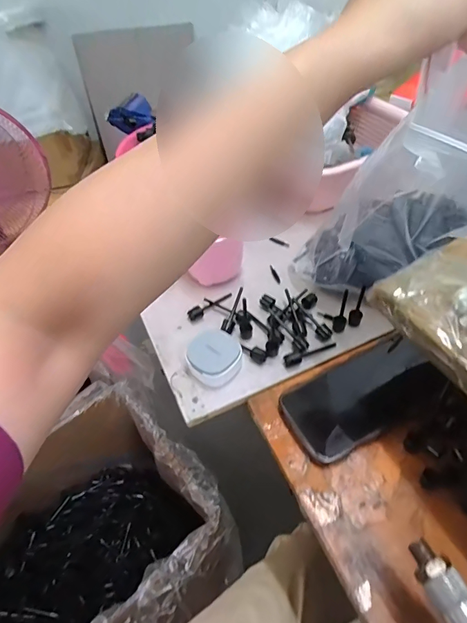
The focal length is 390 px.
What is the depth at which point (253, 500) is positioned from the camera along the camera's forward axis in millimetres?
880

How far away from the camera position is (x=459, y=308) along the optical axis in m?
0.272

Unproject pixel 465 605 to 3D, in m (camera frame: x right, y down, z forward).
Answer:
(0.135, 0.171, 0.228)

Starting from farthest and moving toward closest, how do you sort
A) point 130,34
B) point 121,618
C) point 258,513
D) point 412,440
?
point 130,34 → point 258,513 → point 121,618 → point 412,440

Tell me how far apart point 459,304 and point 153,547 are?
29.83 inches

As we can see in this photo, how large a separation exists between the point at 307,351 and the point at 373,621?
0.232 m

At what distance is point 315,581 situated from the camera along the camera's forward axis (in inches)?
17.99

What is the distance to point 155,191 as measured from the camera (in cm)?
18.2

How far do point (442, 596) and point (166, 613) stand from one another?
420mm

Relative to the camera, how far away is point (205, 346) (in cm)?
41.9

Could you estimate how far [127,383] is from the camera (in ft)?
2.382

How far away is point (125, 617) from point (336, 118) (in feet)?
2.248

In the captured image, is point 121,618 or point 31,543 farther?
point 31,543

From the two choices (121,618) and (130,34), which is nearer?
(121,618)

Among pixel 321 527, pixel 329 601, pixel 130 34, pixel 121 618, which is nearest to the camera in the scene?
pixel 321 527

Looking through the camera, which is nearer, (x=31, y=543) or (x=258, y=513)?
(x=31, y=543)

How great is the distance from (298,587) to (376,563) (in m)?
0.180

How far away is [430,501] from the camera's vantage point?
32.7 centimetres

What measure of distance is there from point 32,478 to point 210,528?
378mm

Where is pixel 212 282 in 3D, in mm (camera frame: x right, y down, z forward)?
(-27, -38, 511)

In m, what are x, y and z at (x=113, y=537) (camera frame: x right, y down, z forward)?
(-0.229, 0.431, 0.752)

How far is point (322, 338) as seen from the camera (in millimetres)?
442

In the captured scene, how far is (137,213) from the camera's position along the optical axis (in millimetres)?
183
